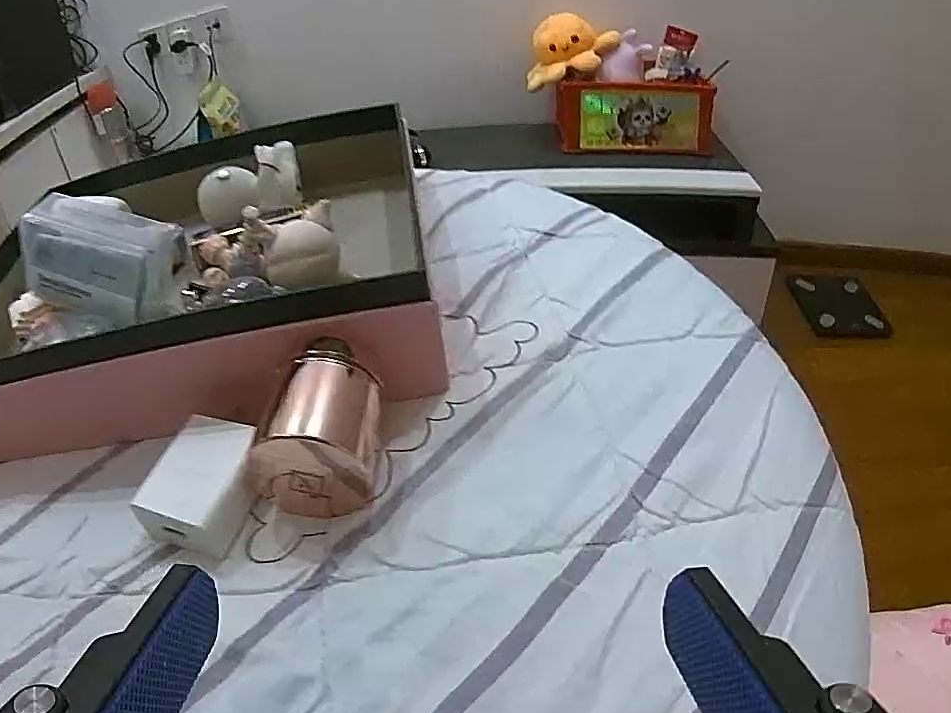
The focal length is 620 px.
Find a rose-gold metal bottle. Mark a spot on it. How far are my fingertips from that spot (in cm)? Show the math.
Where the fingertips would meet: pixel (441, 580), depth ~ 12.9 cm
Rose-gold metal bottle: pixel (324, 430), depth ~ 20.5 cm
Forward = object depth - fingertip depth = 20.5 - 12.9 = 7.6 cm
Right of the fingertips ~ -3.8 cm
Down from the fingertips ~ -3.0 cm
Total distance = sqrt(forward**2 + right**2 + down**2) = sqrt(7.6**2 + (-3.8)**2 + (-3.0)**2) = 9.0 cm
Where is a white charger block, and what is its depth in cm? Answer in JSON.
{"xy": [199, 485], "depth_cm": 21.4}
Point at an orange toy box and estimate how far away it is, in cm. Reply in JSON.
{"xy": [634, 115], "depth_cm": 110.4}
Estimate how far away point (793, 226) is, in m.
1.442
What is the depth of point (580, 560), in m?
0.194
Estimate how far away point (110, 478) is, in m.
0.246
